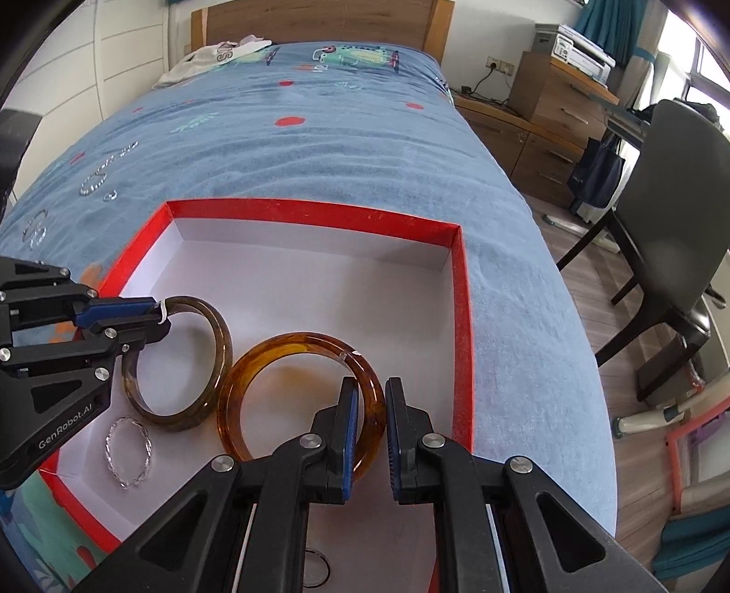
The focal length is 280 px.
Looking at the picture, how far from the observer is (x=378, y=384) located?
114 millimetres

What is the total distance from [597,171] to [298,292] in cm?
150.8

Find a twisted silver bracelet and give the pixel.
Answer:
(109, 446)

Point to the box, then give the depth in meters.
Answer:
(319, 213), 0.159 meters

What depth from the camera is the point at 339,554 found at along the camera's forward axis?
82mm

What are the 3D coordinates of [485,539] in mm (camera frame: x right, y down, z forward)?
(23, 47, 37)

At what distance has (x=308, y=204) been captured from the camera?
0.16m

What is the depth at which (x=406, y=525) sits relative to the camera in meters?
0.09

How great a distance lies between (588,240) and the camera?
0.72 meters

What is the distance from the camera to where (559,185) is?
127.8 cm

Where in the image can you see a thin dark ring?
(328, 571)

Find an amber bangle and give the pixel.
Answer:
(282, 342)

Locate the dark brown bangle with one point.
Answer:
[222, 340]

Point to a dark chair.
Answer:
(679, 206)

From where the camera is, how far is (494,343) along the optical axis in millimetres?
153

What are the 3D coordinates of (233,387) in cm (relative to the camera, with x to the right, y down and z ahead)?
(-6.1, 4.1, 11.6)

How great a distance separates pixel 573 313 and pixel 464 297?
15.1 centimetres

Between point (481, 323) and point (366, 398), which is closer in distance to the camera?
point (366, 398)

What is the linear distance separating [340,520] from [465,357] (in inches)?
3.45

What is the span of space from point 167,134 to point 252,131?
18.6cm

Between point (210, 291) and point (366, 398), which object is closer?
point (366, 398)

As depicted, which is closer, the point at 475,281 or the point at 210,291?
the point at 210,291

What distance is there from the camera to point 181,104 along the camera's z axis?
0.47m
